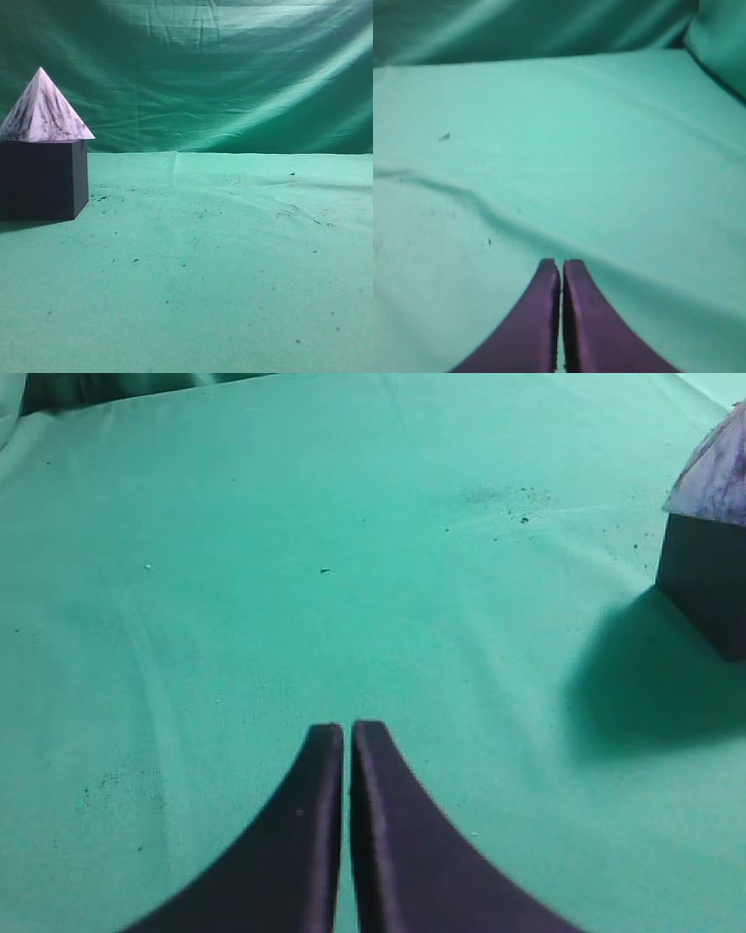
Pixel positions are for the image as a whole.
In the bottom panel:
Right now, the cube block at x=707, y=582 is 24.2 cm from the gripper tips.
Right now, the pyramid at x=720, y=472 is 23.0 cm from the gripper tips.
